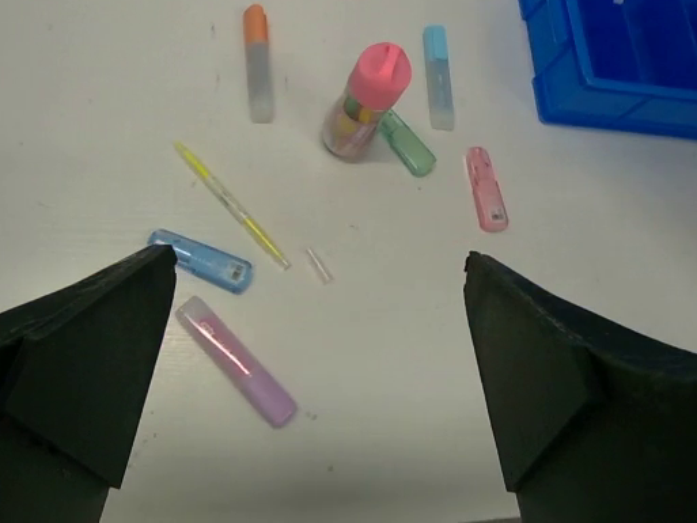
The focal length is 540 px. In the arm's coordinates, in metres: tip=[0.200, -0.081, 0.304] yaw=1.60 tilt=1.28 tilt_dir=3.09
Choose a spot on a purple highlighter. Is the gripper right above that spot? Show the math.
Purple highlighter: at (237, 343)
Going straight down, the gripper lands at: (228, 359)
Gap right in the picture ≈ 0.005 m
Gap up in the picture ≈ 0.013 m
Picture right, in the arm's axes = (cos(yaw), sin(yaw)) = (cos(1.60), sin(1.60)) = (-0.029, 1.000)
Picture up, in the arm's axes = (-sin(yaw), cos(yaw)) = (-1.000, -0.029)
Move = gap right · picture right + gap up · picture up = 0.005 · (-0.029, 1.000) + 0.013 · (-1.000, -0.029) = (-0.013, 0.005) m
New position = tip + move = (0.200, -0.081) + (-0.013, 0.005) = (0.187, -0.076) m
Distance to move = √((-0.013)² + 0.005²) = 0.014 m
Lined up (within 0.02 m)? 0.014 < 0.02, so yes
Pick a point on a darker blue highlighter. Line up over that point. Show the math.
Darker blue highlighter: at (200, 260)
Going straight down, the gripper lands at: (228, 359)
Gap right in the picture ≈ -0.028 m
Gap up in the picture ≈ 0.074 m
Picture right, in the arm's axes = (cos(yaw), sin(yaw)) = (cos(1.60), sin(1.60)) = (-0.029, 1.000)
Picture up, in the arm's axes = (-sin(yaw), cos(yaw)) = (-1.000, -0.029)
Move = gap right · picture right + gap up · picture up = -0.028 · (-0.029, 1.000) + 0.074 · (-1.000, -0.029) = (-0.073, -0.030) m
New position = tip + move = (0.200, -0.081) + (-0.073, -0.030) = (0.127, -0.111) m
Distance to move = √((-0.073)² + (-0.030)²) = 0.079 m
Lined up already (within 0.02 m)? 0.079 ≥ 0.02, so no
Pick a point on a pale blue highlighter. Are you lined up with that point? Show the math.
Pale blue highlighter: at (438, 95)
Going straight down, the gripper lands at: (228, 359)
Gap right in the picture ≈ 0.184 m
Gap up in the picture ≈ 0.262 m
Picture right, in the arm's axes = (cos(yaw), sin(yaw)) = (cos(1.60), sin(1.60)) = (-0.029, 1.000)
Picture up, in the arm's axes = (-sin(yaw), cos(yaw)) = (-1.000, -0.029)
Move = gap right · picture right + gap up · picture up = 0.184 · (-0.029, 1.000) + 0.262 · (-1.000, -0.029) = (-0.267, 0.176) m
New position = tip + move = (0.200, -0.081) + (-0.267, 0.176) = (-0.067, 0.095) m
Distance to move = √((-0.267)² + 0.176²) = 0.320 m
Lined up (within 0.02 m)? 0.320 ≥ 0.02, so no
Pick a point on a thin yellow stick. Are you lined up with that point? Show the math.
Thin yellow stick: at (230, 204)
Going straight down, the gripper lands at: (228, 359)
Gap right in the picture ≈ -0.008 m
Gap up in the picture ≈ 0.126 m
Picture right, in the arm's axes = (cos(yaw), sin(yaw)) = (cos(1.60), sin(1.60)) = (-0.029, 1.000)
Picture up, in the arm's axes = (-sin(yaw), cos(yaw)) = (-1.000, -0.029)
Move = gap right · picture right + gap up · picture up = -0.008 · (-0.029, 1.000) + 0.126 · (-1.000, -0.029) = (-0.126, -0.012) m
New position = tip + move = (0.200, -0.081) + (-0.126, -0.012) = (0.074, -0.093) m
Distance to move = √((-0.126)² + (-0.012)²) = 0.127 m
Lined up (within 0.02 m)? 0.127 ≥ 0.02, so no
